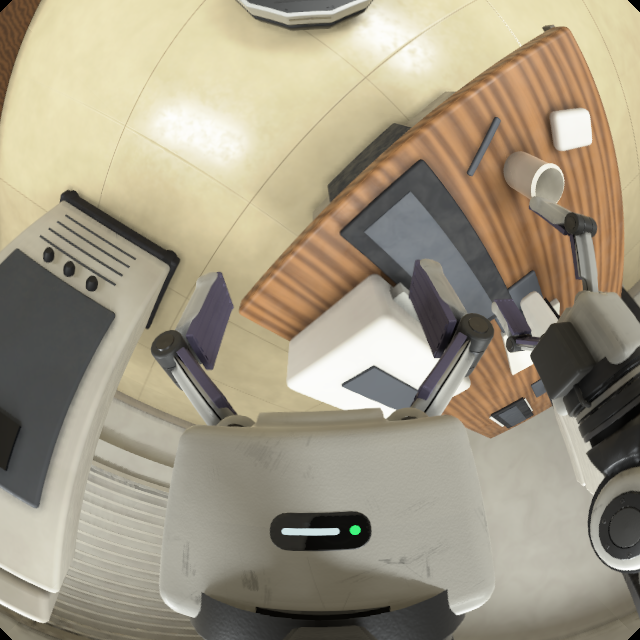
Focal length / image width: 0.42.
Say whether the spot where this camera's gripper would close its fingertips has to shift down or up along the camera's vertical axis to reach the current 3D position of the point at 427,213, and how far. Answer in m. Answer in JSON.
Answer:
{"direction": "up", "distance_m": 0.186}

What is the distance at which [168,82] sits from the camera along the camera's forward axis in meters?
0.70

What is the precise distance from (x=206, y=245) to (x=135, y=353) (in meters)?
1.46

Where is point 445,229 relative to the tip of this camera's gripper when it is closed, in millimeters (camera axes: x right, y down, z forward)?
(258, -166, 351)

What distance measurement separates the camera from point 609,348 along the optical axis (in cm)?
8.1

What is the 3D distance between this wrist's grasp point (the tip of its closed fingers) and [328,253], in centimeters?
43.4

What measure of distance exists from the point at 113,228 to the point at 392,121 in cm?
152.0

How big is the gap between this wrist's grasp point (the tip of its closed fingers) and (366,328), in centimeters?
37.9

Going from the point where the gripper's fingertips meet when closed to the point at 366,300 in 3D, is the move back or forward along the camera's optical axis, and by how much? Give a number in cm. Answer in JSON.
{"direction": "forward", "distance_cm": 40.6}

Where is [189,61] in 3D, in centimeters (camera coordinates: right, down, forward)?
(-55.3, -109.6, 65.2)

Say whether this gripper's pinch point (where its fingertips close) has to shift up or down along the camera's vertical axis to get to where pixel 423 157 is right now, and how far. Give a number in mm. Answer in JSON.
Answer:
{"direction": "up", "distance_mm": 276}

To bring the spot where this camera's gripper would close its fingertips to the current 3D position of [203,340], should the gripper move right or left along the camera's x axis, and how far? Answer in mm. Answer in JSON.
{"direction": "left", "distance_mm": 48}

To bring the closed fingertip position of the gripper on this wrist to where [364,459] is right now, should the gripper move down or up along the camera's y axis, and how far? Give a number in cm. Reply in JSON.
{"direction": "down", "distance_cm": 4.8}

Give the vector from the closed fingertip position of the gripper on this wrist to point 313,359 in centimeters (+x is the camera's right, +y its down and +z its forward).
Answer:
(-1.4, 10.7, 45.5)

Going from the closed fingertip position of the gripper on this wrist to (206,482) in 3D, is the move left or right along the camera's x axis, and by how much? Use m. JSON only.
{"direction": "left", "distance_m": 0.024}

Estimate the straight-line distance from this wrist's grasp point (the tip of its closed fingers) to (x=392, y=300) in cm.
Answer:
42.9

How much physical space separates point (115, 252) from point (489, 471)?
3772mm

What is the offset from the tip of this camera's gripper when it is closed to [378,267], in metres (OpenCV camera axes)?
(0.126, -0.093, 0.423)

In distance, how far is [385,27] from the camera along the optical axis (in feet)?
1.92

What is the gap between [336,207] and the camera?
19.01 inches
